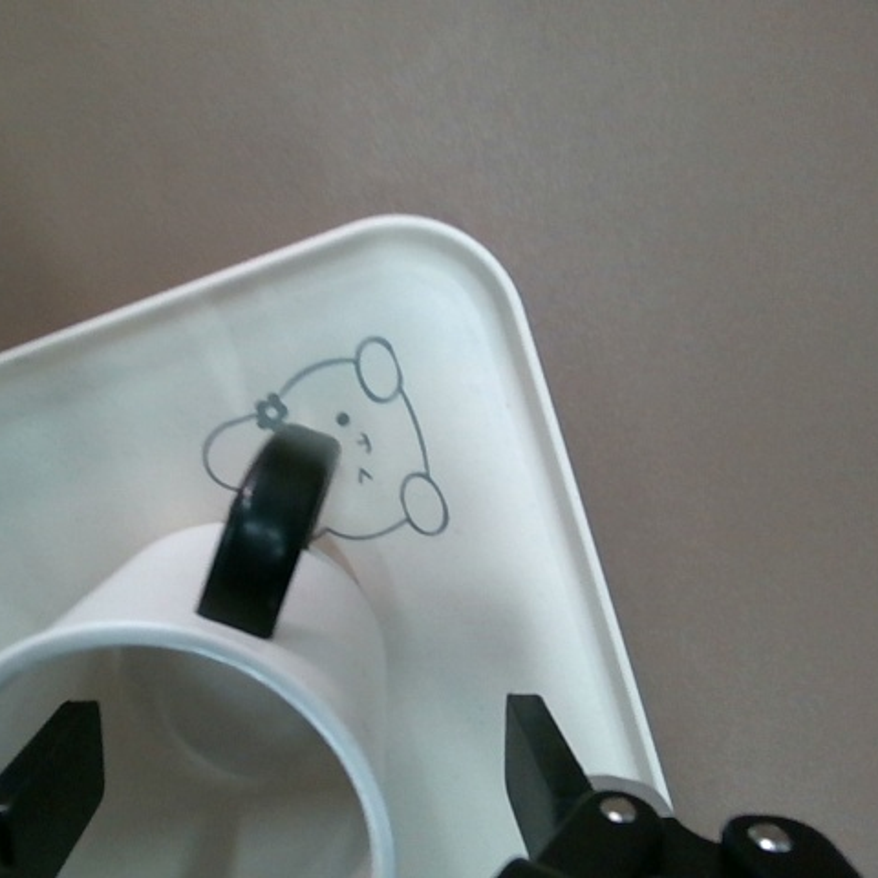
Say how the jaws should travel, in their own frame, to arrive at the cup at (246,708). left: 23 millimetres, down: 25 millimetres, forward: 56 millimetres
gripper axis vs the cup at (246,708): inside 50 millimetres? yes
